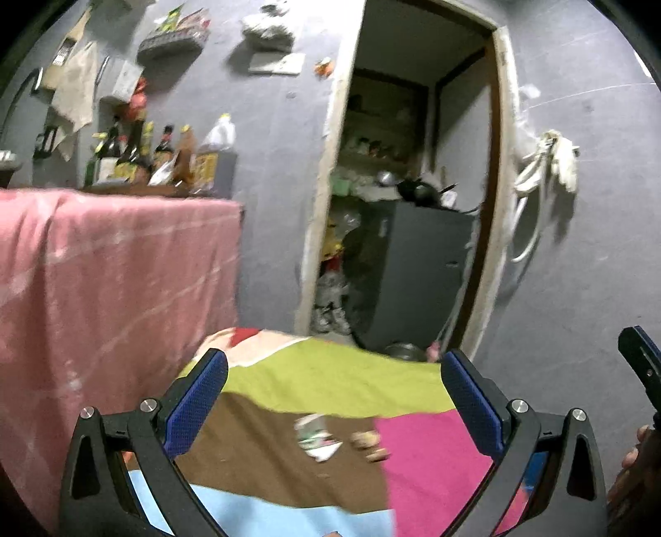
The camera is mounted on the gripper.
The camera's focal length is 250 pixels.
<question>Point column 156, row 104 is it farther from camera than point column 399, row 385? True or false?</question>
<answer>true</answer>
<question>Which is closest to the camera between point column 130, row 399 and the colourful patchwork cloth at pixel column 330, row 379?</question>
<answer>point column 130, row 399</answer>
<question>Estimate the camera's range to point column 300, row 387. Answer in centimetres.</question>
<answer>33.5 cm</answer>
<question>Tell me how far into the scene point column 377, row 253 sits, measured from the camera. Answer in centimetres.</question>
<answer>128.9 cm</answer>
